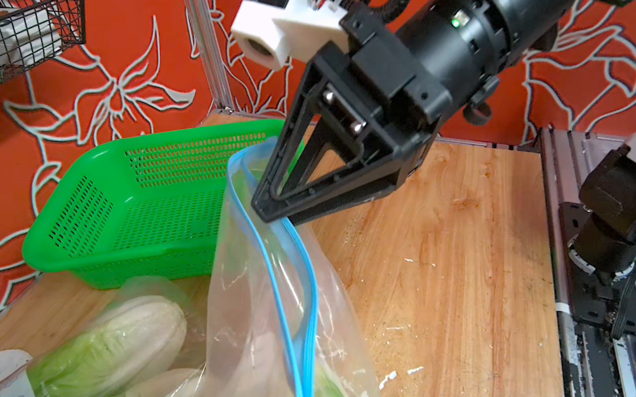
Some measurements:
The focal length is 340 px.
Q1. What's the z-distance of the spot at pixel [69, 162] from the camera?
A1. About 57.1 centimeters

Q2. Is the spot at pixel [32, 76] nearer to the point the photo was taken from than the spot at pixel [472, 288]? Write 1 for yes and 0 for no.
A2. 0

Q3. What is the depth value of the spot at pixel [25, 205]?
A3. About 51.6 centimeters

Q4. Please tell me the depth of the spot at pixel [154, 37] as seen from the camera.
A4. About 70.3 centimeters

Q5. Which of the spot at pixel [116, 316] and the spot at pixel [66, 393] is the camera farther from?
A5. The spot at pixel [116, 316]

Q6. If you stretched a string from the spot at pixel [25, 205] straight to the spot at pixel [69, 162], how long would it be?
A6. About 9.3 centimeters

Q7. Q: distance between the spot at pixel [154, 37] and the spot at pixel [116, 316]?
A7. About 55.9 centimeters

